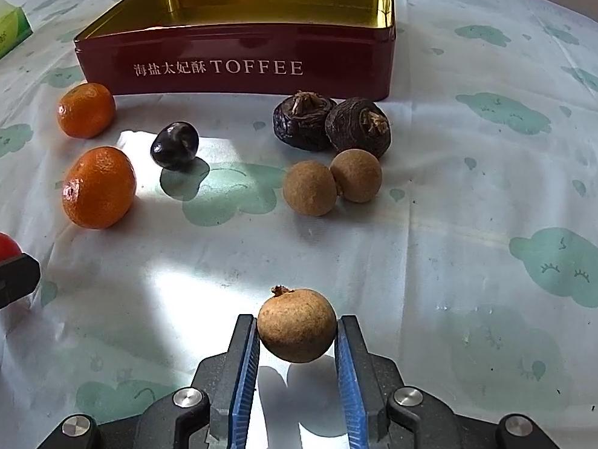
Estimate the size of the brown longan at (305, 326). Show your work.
Real span ≈ 2.5 cm
Opposite edges: (257, 321), (336, 330)
Span in the image = sqrt((336 - 257)^2 + (330 - 321)^2) = 80 px
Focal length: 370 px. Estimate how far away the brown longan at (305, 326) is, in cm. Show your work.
Depth = focal length * real span / span in the image = 370 * 2.5 / 80 = 11.6 cm
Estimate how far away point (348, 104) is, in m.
0.178
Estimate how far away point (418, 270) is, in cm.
15.3
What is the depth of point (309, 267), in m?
0.157
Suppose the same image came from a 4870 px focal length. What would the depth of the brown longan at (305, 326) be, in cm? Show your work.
Depth = focal length * real span / span in the image = 4870 * 2.5 / 80 = 152.2 cm
